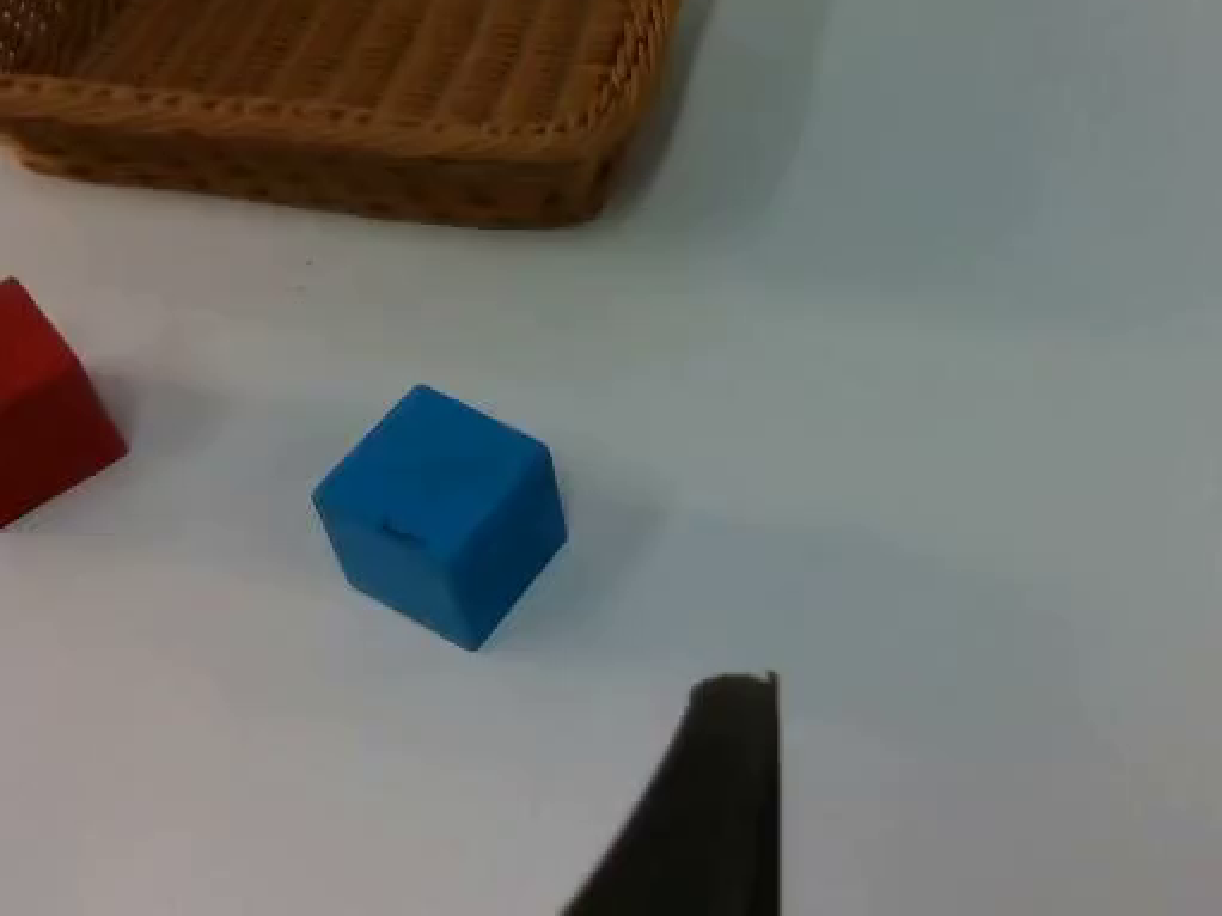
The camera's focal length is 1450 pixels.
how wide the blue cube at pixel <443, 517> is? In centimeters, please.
~6.8 centimeters
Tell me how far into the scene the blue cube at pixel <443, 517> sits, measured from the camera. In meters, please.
~0.415 meters
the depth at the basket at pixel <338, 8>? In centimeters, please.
~63.2 centimeters
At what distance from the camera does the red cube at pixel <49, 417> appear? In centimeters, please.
~46.0 centimeters
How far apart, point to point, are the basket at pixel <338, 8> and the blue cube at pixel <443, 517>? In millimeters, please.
~309 millimeters
